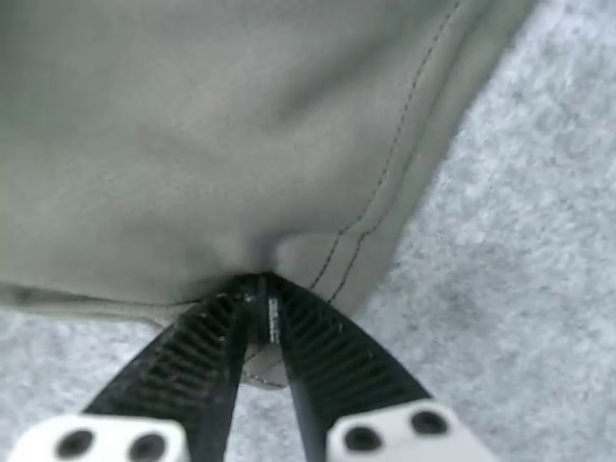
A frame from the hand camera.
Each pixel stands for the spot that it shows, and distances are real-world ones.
Question: How much is the distance from the spot at (536, 291) to the spot at (273, 284)? No need to be exact. Use a full sentence.
Answer: The distance from the spot at (536, 291) to the spot at (273, 284) is 3 in.

Question: how far away is the spot at (536, 291) from the camera in this shot
No need to be exact. Use a full sentence.
Answer: Relative to the camera, the spot at (536, 291) sits at a depth of 5 in.

Question: What's the camera's distance to the spot at (24, 226)? No need to be exact. Use a full sentence.
Answer: Seen from the camera, the spot at (24, 226) lies at a depth of 5 in.

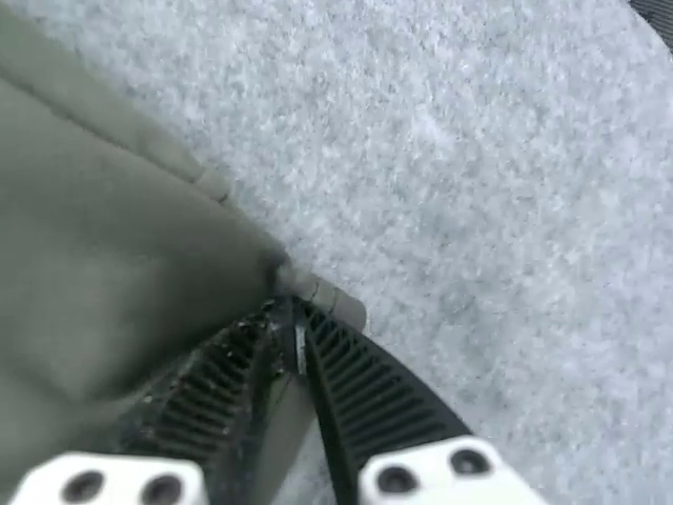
Question: How much is the distance from the spot at (309, 229) to the spot at (224, 48)? No need to be exact. Use a full sentence.
Answer: The distance from the spot at (309, 229) to the spot at (224, 48) is 2 in.

Question: how far away is the spot at (471, 150) from the camera in this shot
No need to be exact. Use a full sentence.
Answer: Relative to the camera, the spot at (471, 150) sits at a depth of 6 in.

Question: What's the camera's distance to the spot at (245, 230)? No need to be exact. Use a full sentence.
Answer: Seen from the camera, the spot at (245, 230) lies at a depth of 5 in.

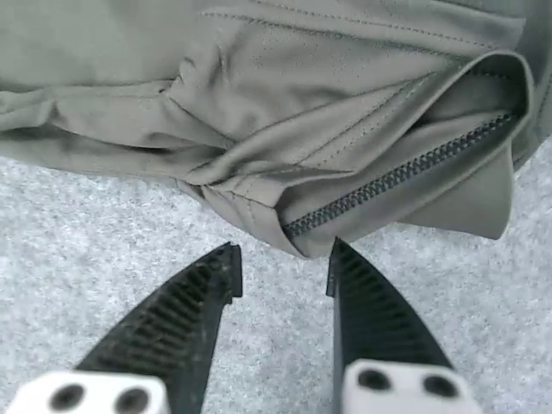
Question: How much is the distance from the spot at (376, 174) to the spot at (88, 240)? No need to be exact. Use a full sentence.
Answer: The distance from the spot at (376, 174) to the spot at (88, 240) is 6 in.

Question: how far away is the spot at (351, 299) from the camera in this shot
No need to be exact. Use a full sentence.
Answer: Relative to the camera, the spot at (351, 299) sits at a depth of 4 in.

Question: What's the camera's distance to the spot at (109, 379)? No need to be exact. Use a full sentence.
Answer: Seen from the camera, the spot at (109, 379) lies at a depth of 3 in.

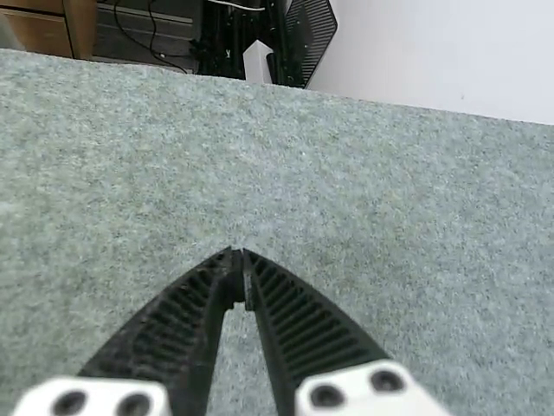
Question: How much is the distance from the spot at (531, 333) to the spot at (250, 379)? No need to be exact. Use a full sentence.
Answer: The distance from the spot at (531, 333) to the spot at (250, 379) is 7 in.

Question: how far away is the spot at (58, 170) from the camera in this shot
No need to be exact. Use a full sentence.
Answer: Relative to the camera, the spot at (58, 170) sits at a depth of 8 in.

Question: What's the camera's distance to the spot at (486, 358)? No need to be exact. Use a full sentence.
Answer: Seen from the camera, the spot at (486, 358) lies at a depth of 9 in.

